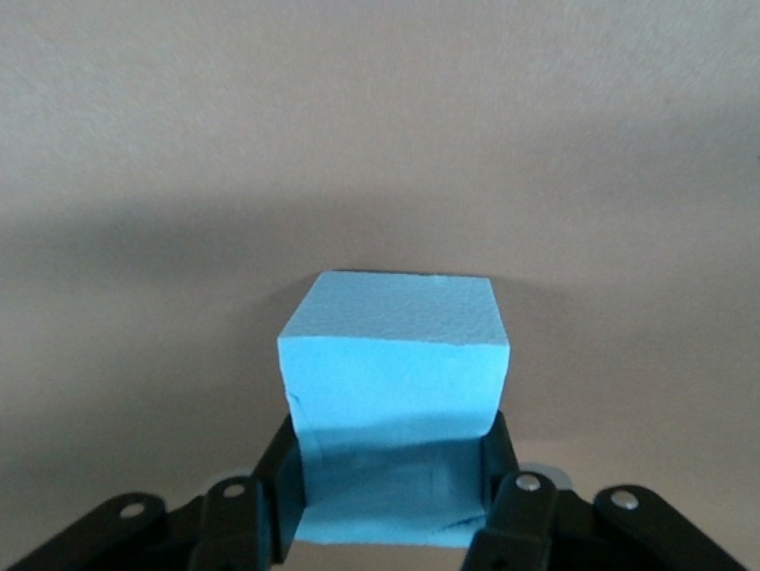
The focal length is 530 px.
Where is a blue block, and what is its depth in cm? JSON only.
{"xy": [394, 359], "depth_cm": 13.5}
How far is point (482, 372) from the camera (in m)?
0.136
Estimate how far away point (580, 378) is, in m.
0.200
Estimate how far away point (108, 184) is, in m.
0.183
